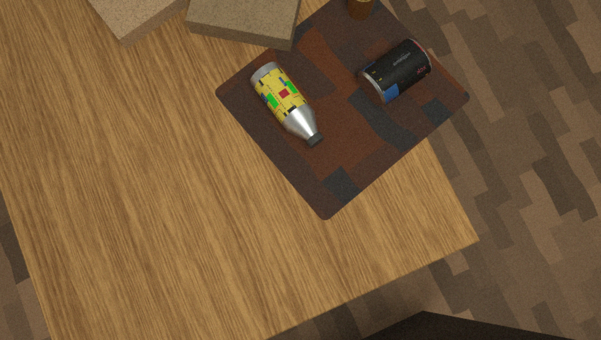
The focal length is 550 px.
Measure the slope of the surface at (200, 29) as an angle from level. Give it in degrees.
90
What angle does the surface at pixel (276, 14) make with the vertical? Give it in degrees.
90
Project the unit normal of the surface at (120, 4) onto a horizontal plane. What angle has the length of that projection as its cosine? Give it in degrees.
90
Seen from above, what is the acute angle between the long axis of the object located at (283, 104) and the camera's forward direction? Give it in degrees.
36
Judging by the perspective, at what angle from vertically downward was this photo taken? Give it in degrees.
12
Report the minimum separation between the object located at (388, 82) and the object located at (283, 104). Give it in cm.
9.9
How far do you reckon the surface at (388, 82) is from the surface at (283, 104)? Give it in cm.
18.1
